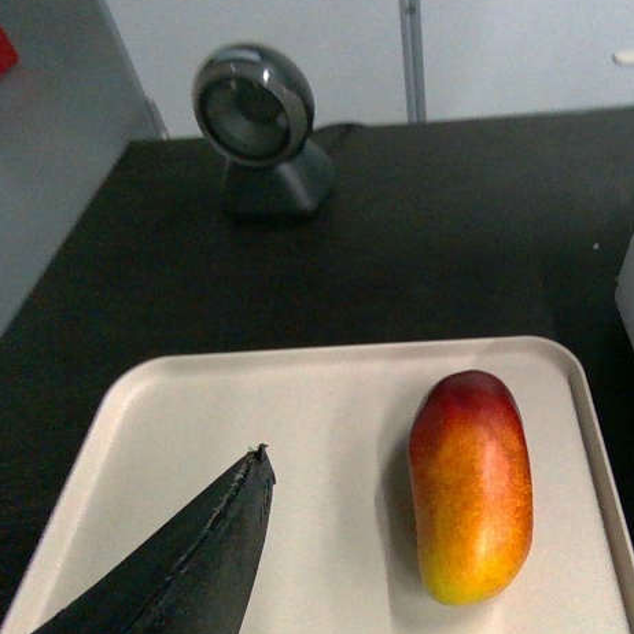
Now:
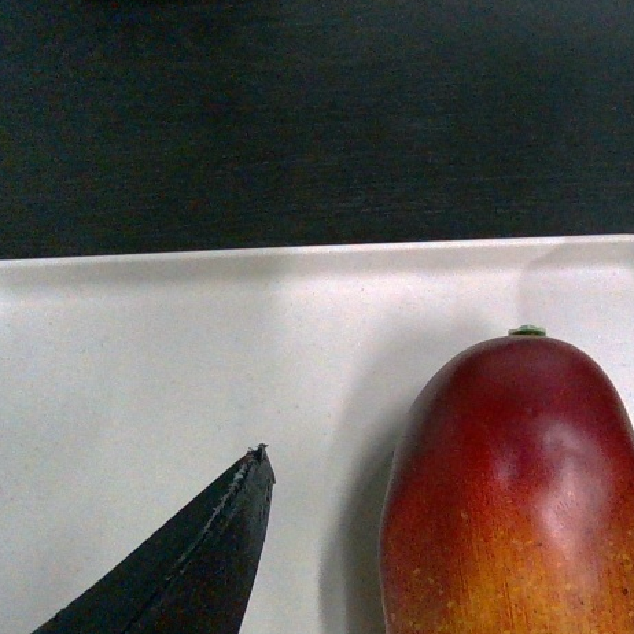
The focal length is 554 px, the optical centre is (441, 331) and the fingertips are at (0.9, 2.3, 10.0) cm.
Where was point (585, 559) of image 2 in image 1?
[496, 454]
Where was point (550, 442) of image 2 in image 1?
[481, 409]
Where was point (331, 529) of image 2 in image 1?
[379, 476]
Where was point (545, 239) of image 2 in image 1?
[485, 339]
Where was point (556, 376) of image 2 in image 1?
[484, 383]
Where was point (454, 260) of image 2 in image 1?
[438, 351]
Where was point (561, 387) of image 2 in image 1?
[486, 387]
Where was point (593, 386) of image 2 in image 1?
[501, 388]
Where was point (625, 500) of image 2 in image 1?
[513, 435]
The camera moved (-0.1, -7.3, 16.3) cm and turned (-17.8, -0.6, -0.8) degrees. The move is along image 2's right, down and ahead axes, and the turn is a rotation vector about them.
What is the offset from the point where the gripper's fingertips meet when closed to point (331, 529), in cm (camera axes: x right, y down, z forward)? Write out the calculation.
Same point in image 1: (379, 476)
Lens distortion: small
With the camera's turn undone = (379, 476) rotated by (17.8, 0.6, 0.8) degrees = (386, 300)
Disparity in y = 300 - 529 = -229 px
Pixels from centre = 300 - 331 = -31 px
Depth = (focal length * move down - pixels from centre * move ahead) / disparity = (554 * (-7.3) - (-31) * 16.3) / (-229) = (-4044.2 - (-505.3)) / (-229) = -3538.9 / (-229) = 15.5 cm
Right of the camera = (x - centre x) * depth / focal length = (331 - 441) * 15.5 / 554 = -3.1 cm
Down from the camera = (y - centre y) * depth / focal length = (529 - 331) * 15.5 / 554 = 5.5 cm
From the fingertips = (right, down, depth) - fingertips = (-3.1, 5.5, 15.5) - (0.9, 2.3, 10.0) = (-4.0, 3.2, 5.5) cm
Between the fingers? no
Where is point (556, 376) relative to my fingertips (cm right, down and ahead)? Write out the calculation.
Same point in image 1: (484, 383)
Lens distortion: small
With the camera's turn undone = (484, 383) rotated by (17.8, 0.6, 0.8) degrees = (491, 209)
Disparity in y = 209 - 376 = -167 px
Pixels from centre = 209 - 331 = -122 px
Depth = (focal length * move down - pixels from centre * move ahead) / disparity = (554 * (-7.3) - (-122) * 16.3) / (-167) = (-4044.2 - (-1988.6)) / (-167) = -2055.6 / (-167) = 12.3 cm
Right of the camera = (x - centre x) * depth / focal length = (556 - 441) * 12.3 / 554 = 2.6 cm
Down from the camera = (y - centre y) * depth / focal length = (376 - 331) * 12.3 / 554 = 1.0 cm
From the fingertips = (right, down, depth) - fingertips = (2.6, 1.0, 12.3) - (0.9, 2.3, 10.0) = (1.7, -1.3, 2.3) cm
Between the fingers? no
